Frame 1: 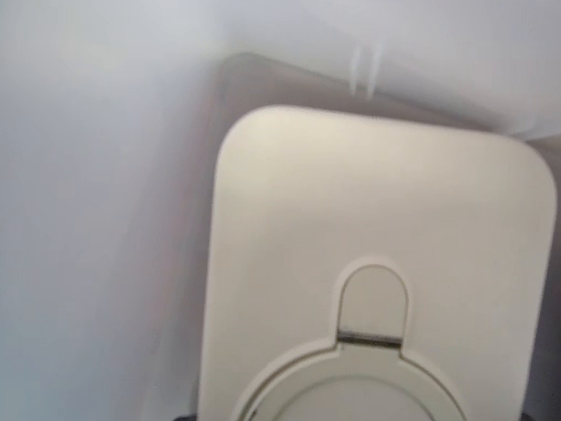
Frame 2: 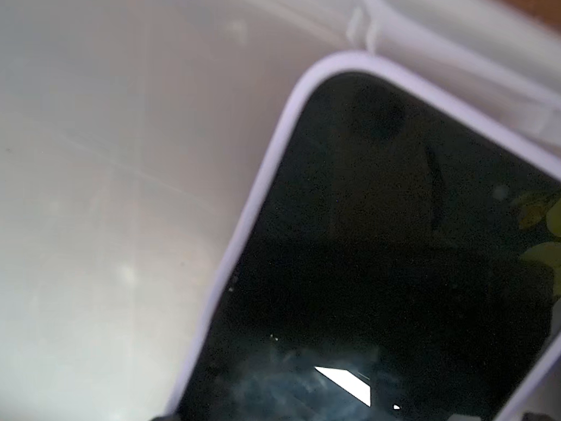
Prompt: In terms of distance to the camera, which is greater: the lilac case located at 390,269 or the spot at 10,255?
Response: The spot at 10,255

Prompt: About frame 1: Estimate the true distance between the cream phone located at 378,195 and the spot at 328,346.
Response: 0.031 metres

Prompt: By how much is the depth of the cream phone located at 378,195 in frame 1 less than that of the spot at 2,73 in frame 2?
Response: 0.029 metres

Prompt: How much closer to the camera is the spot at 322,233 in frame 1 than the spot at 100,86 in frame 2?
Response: 0.025 metres

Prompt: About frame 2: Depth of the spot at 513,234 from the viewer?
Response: 0.077 metres

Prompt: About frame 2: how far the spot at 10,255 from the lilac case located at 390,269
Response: 0.108 metres

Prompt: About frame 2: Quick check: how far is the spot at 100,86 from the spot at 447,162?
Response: 0.086 metres

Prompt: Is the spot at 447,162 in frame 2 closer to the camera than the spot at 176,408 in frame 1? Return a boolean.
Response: True

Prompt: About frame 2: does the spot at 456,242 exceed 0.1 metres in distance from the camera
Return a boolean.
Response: False

